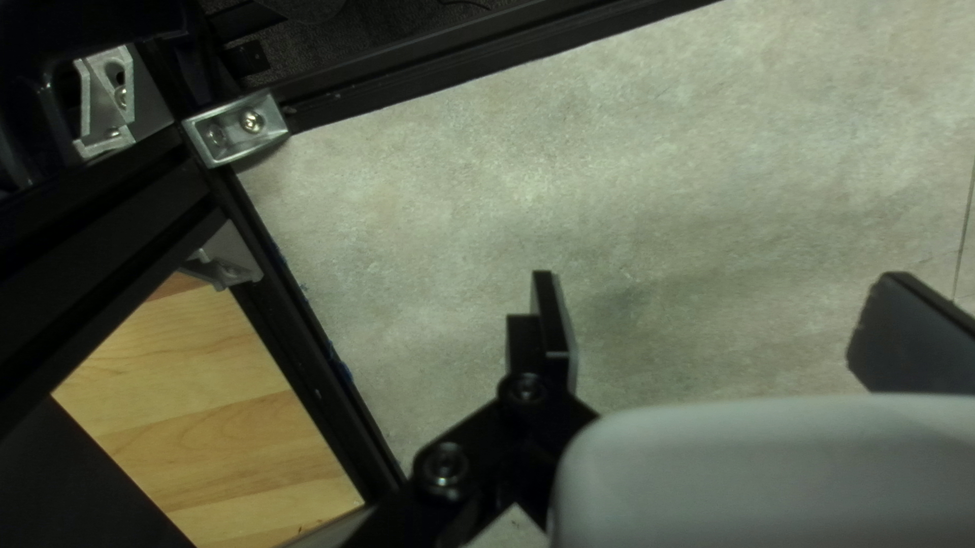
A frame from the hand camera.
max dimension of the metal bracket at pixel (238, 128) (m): 0.034
